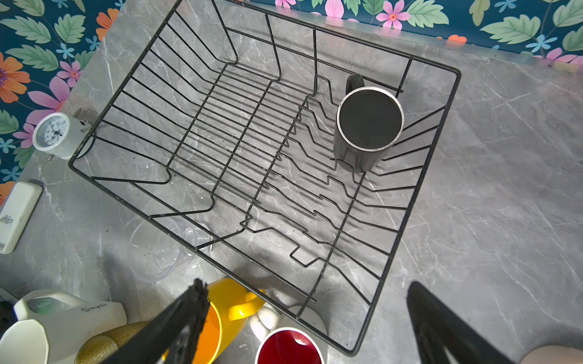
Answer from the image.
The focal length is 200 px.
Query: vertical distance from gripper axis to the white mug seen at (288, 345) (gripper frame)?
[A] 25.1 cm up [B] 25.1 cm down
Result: [B]
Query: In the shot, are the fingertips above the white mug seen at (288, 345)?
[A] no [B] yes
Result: [B]
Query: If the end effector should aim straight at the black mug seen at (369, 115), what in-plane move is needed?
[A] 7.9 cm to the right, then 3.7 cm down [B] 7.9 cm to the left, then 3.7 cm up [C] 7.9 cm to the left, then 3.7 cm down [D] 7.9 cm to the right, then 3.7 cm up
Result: [D]
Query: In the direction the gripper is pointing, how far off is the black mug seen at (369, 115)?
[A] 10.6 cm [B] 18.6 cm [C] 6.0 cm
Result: [B]
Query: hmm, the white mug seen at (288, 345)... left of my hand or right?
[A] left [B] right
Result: [A]
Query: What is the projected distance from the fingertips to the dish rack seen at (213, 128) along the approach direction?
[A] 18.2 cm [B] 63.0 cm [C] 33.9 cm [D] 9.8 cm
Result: [C]
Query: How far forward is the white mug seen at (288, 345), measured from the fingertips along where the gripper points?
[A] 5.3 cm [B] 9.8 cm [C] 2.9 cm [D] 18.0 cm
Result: [B]
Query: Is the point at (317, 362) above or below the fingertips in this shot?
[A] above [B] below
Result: [B]
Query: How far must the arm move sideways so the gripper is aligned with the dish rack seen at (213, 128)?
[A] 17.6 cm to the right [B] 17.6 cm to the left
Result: [B]
